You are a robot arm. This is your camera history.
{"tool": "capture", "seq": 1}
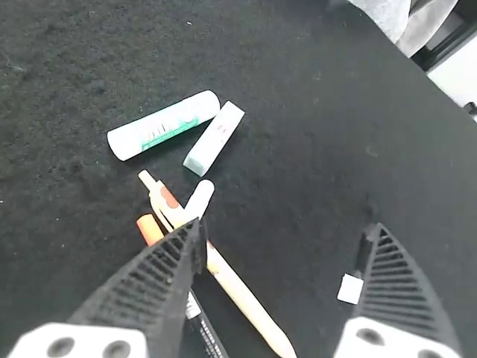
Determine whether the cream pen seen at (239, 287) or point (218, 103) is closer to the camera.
the cream pen seen at (239, 287)
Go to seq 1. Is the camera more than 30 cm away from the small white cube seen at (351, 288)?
no
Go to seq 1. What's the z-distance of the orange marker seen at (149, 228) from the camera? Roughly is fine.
20 cm
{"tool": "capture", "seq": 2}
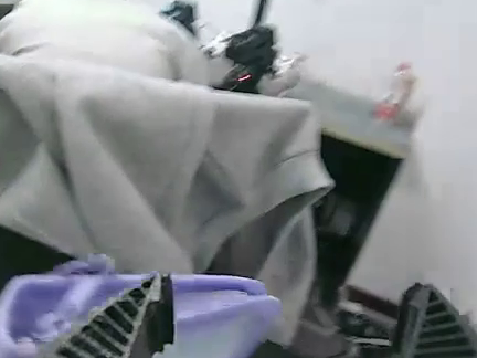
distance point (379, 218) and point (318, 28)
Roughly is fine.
66 cm
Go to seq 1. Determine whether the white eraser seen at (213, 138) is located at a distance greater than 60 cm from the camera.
no
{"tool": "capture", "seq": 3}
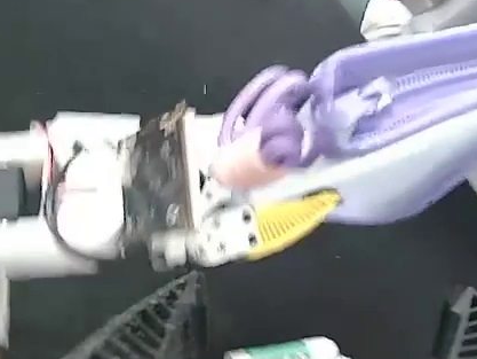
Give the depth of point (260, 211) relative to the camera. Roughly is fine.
23 cm
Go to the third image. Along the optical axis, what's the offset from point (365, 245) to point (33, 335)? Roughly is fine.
-12 cm
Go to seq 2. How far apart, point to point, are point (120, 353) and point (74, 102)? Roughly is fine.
52 cm
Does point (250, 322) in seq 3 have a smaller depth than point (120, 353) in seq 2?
no
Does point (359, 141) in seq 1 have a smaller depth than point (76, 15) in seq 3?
yes
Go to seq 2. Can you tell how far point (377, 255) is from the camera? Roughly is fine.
171 cm
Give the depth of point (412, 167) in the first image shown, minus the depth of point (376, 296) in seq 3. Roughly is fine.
-12 cm
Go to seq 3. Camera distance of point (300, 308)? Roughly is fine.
41 cm
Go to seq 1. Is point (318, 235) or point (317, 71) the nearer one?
point (318, 235)
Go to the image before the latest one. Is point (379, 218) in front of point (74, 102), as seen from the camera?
no
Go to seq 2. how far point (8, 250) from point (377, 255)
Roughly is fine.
135 cm
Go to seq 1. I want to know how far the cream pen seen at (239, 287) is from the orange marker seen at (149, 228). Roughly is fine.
6 cm
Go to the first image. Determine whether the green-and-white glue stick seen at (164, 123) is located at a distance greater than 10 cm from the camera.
yes
